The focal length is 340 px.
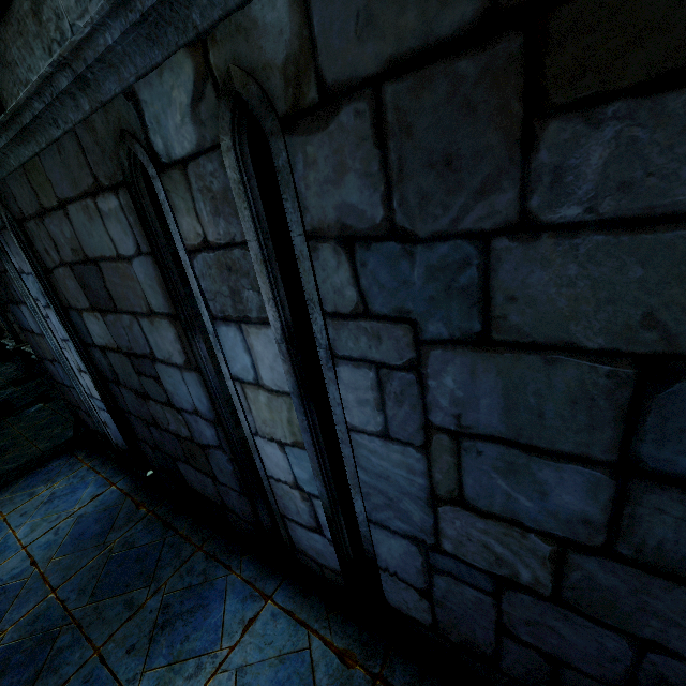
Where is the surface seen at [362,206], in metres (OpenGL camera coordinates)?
(0.08, 0.53, -1.33)

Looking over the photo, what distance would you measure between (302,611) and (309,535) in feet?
2.42

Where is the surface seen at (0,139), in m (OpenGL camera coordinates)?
(-2.67, 1.58, -2.67)

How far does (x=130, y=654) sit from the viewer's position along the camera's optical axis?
9.57 ft

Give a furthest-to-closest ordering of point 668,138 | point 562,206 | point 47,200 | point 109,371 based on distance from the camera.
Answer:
point 109,371, point 47,200, point 562,206, point 668,138

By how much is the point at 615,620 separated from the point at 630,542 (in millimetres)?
503

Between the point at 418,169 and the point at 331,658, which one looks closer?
the point at 418,169

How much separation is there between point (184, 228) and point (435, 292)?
1529mm

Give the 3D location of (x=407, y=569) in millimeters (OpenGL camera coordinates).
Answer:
(425, -1486, -2248)

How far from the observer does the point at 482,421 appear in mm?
1447

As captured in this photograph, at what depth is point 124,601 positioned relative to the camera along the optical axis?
3.34m

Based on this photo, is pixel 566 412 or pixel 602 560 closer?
pixel 566 412

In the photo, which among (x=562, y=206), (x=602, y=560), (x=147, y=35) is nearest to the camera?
(x=562, y=206)

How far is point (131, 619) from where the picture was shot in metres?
3.18

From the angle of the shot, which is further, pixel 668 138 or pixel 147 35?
pixel 147 35

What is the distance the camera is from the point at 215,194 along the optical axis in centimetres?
175

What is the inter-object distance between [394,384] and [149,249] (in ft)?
6.24

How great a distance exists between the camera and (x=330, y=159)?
1.32 meters

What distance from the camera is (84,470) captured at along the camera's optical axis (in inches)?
213

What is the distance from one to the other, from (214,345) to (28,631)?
355cm

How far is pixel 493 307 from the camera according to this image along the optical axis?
1222 mm

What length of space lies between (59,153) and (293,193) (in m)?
2.17

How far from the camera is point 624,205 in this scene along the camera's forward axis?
3.02ft
